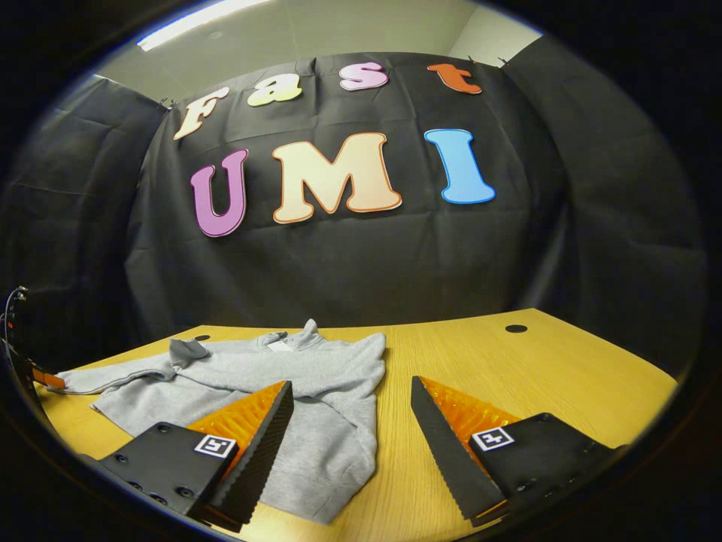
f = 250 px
the surface at (298, 300) vs the surface at (418, 351) farther:
surface at (298, 300)
the surface at (419, 373) vs the surface at (336, 318) farther:
surface at (336, 318)
the surface at (433, 172) vs the surface at (159, 198) farther:
surface at (159, 198)
depth reading for the surface at (477, 303) (cm):
61
